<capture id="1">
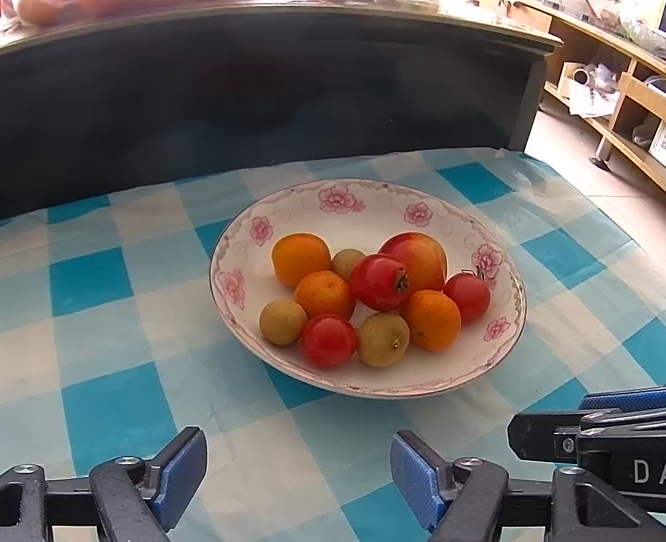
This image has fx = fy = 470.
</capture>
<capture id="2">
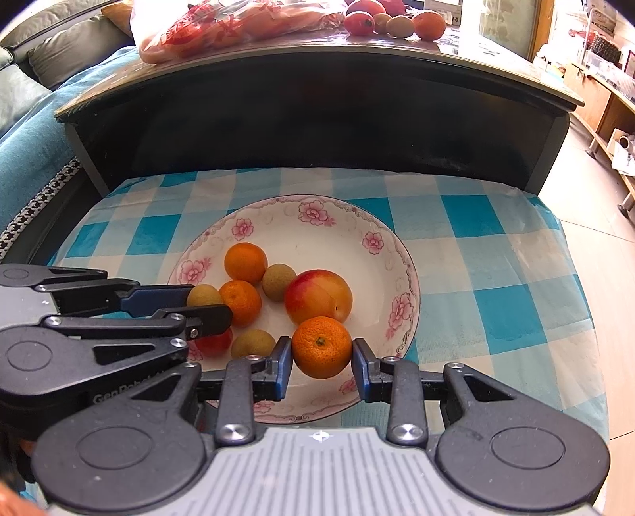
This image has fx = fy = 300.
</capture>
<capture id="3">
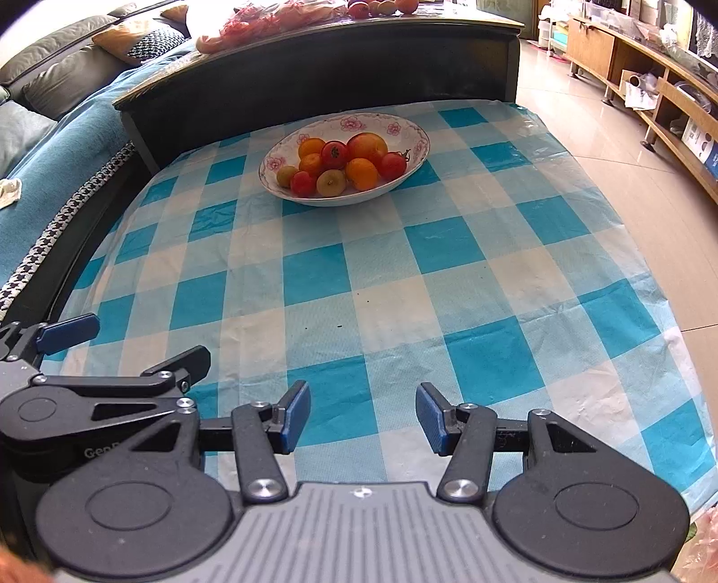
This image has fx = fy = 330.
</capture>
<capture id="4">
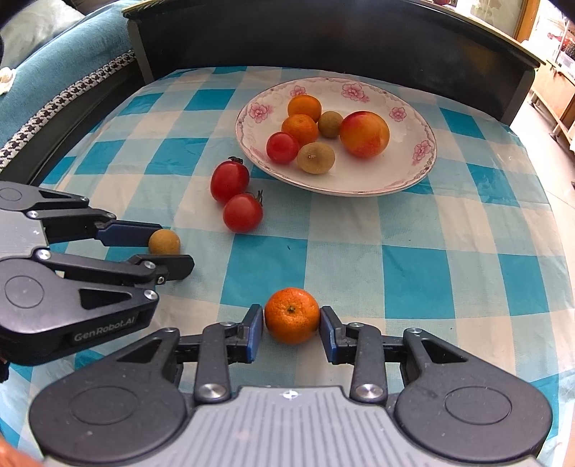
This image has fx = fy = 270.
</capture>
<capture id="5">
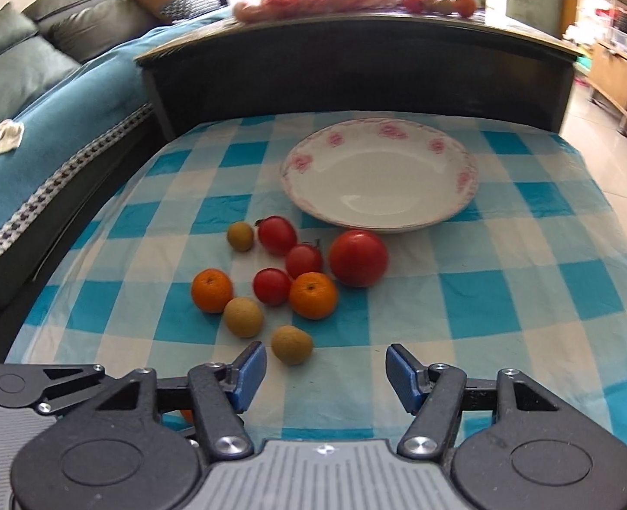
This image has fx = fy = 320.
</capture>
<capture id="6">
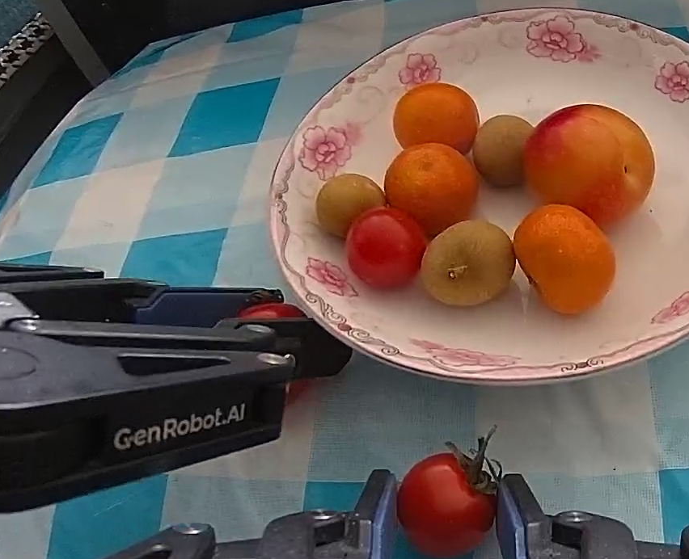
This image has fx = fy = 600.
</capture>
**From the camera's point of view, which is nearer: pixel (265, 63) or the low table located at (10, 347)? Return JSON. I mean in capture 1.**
{"value": "low table located at (10, 347)"}

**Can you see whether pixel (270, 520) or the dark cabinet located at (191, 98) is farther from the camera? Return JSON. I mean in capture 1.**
{"value": "dark cabinet located at (191, 98)"}

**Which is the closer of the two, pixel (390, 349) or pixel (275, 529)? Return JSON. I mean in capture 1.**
{"value": "pixel (275, 529)"}

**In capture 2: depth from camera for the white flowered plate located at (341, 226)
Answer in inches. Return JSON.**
{"value_in": 10}

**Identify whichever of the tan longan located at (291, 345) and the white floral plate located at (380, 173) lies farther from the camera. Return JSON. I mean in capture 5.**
{"value": "white floral plate"}

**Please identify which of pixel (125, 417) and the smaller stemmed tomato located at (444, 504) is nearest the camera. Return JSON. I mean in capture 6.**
{"value": "pixel (125, 417)"}

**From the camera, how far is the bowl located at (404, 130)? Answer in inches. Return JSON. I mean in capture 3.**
{"value_in": 13}

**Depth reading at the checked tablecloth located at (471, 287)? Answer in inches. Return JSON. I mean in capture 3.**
{"value_in": 10}

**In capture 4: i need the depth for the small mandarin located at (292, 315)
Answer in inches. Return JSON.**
{"value_in": 5}

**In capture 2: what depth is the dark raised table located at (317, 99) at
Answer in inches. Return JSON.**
{"value_in": 10}

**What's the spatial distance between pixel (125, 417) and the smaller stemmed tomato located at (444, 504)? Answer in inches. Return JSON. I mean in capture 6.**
{"value_in": 3}

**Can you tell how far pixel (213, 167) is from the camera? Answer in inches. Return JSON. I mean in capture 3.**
{"value_in": 16}

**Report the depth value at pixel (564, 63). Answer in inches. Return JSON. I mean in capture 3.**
{"value_in": 53}

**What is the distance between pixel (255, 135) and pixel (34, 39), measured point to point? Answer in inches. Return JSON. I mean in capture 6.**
{"value_in": 12}

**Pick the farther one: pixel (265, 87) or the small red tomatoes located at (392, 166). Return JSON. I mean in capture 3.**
{"value": "pixel (265, 87)"}

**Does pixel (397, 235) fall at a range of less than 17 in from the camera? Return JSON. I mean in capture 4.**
{"value": true}

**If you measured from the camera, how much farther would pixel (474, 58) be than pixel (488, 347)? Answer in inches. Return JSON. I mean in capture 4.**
{"value_in": 3}

